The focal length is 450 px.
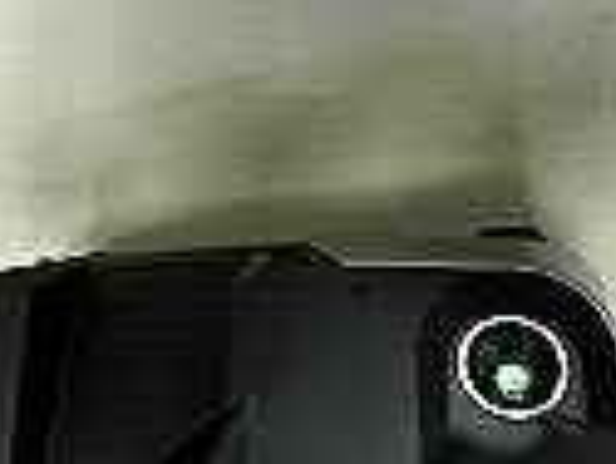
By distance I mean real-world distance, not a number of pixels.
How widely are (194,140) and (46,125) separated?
296 millimetres

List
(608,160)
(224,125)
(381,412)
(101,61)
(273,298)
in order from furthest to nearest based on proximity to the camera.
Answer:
(101,61) → (224,125) → (608,160) → (273,298) → (381,412)

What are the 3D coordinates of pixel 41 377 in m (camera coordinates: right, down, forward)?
(-0.221, 0.121, 0.381)

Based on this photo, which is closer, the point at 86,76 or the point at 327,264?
the point at 327,264

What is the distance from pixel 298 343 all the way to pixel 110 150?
0.563m

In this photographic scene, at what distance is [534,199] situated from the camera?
1.623 ft

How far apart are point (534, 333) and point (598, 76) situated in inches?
15.67

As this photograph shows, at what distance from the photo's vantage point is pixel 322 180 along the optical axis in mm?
587

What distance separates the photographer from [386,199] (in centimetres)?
55.5

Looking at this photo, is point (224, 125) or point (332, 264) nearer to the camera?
point (332, 264)

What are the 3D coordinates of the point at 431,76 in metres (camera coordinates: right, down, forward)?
(0.153, -0.193, 0.545)

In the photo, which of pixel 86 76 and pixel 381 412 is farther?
pixel 86 76

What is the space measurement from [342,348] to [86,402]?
246mm

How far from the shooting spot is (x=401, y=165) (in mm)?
551

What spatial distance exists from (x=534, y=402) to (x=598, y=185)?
13.86 inches

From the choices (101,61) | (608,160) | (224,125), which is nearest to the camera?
(608,160)

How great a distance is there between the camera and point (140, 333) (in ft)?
1.257

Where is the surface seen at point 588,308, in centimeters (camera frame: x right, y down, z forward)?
(14.9, 4.1, 22.9)

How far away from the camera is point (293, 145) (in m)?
0.604

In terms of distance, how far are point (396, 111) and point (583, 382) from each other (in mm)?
407

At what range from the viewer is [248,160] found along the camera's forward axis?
0.626 metres

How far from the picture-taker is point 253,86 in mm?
630

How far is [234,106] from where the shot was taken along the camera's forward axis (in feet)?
2.099
